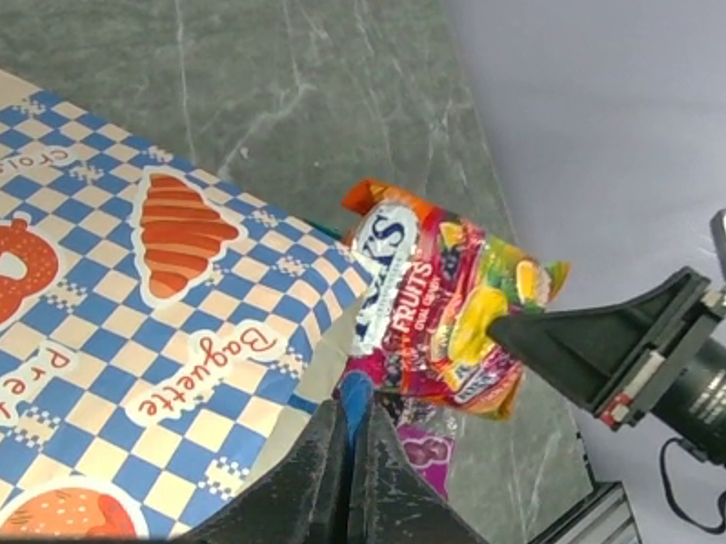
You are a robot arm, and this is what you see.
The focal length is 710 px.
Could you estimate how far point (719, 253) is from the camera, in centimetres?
41.1 centimetres
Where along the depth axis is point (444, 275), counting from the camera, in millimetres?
425 millimetres
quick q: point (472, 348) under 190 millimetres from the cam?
No
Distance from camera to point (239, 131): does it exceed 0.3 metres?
Yes
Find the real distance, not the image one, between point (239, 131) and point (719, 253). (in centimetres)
39.5 centimetres
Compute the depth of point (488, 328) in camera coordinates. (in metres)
0.432 metres
